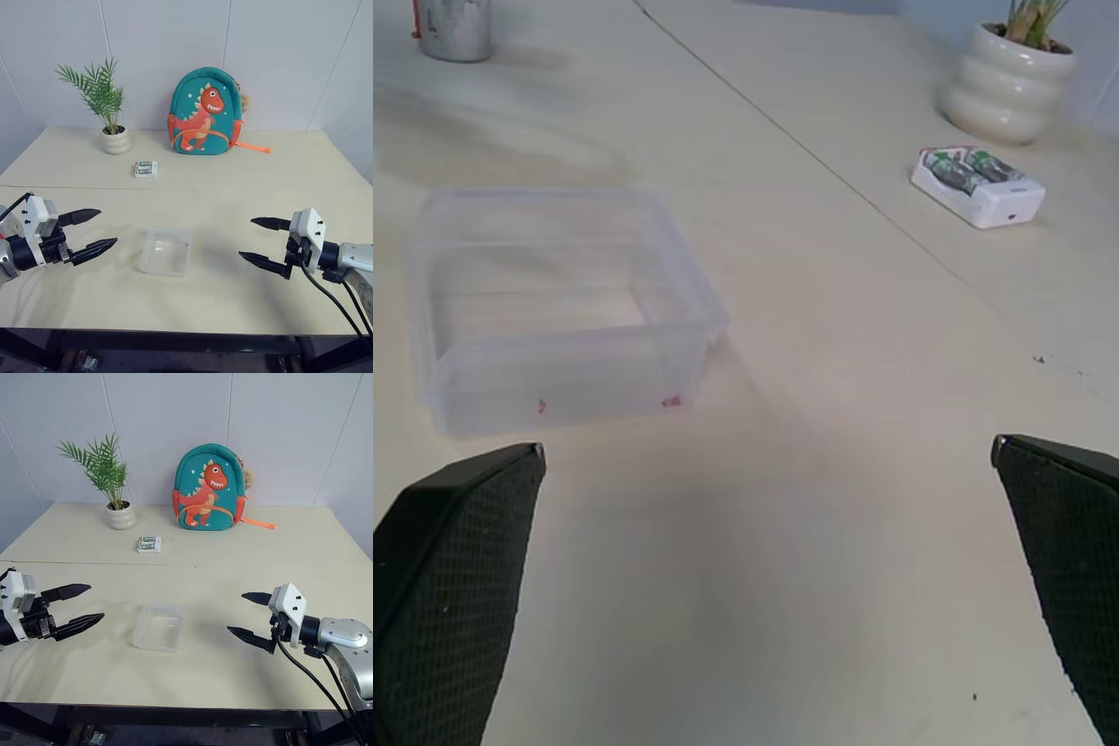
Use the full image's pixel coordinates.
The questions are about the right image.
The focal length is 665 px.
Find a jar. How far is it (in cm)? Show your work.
Location: (455, 28)
Endpoints: (412, 32), (490, 32)
Apparent size = 490 - 412 = 78 px
Actual size ≈ 5.7 cm
Depth = focal length × actual size / apparent size = 665 × 5.7 / 78 = 48.6 cm
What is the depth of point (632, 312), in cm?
31.9
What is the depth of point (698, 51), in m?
0.645
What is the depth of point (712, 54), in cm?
64.4
